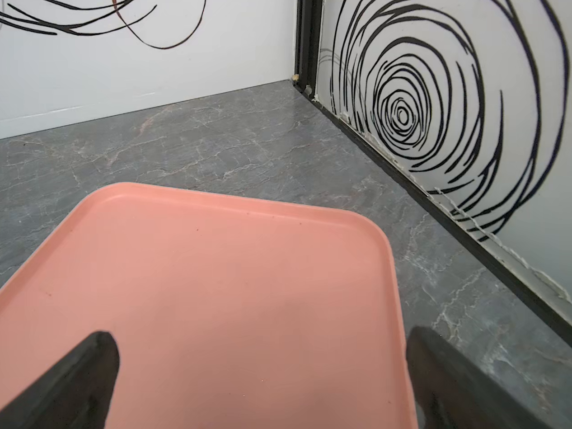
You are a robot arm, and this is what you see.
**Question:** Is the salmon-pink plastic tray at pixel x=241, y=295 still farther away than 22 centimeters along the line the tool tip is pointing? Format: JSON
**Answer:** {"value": false}

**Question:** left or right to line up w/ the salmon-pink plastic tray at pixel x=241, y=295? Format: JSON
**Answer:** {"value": "left"}

